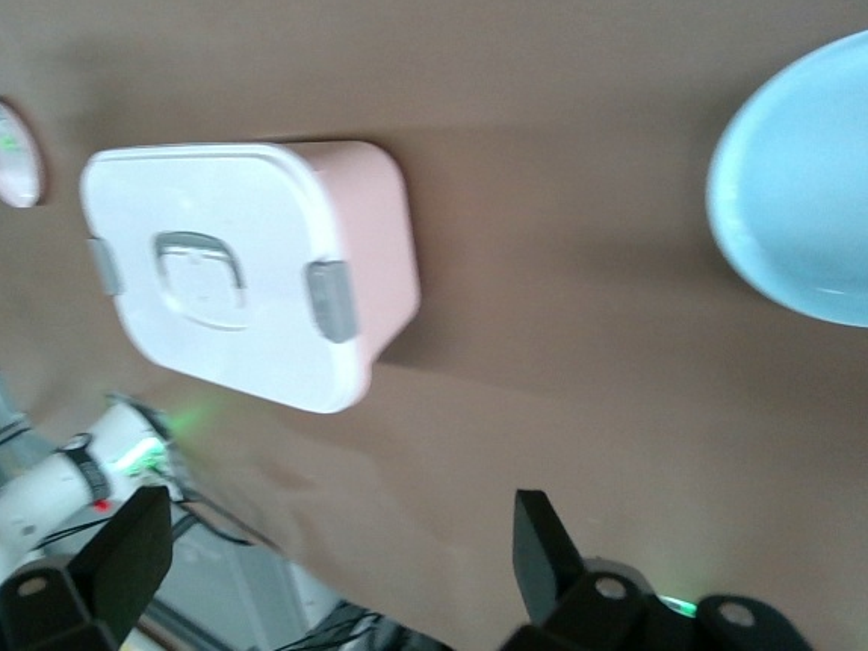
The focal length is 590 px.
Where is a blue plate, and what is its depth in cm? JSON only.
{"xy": [788, 170], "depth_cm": 37.6}
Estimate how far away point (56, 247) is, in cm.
103.0
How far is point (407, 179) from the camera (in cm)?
55.3
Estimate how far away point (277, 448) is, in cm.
88.9
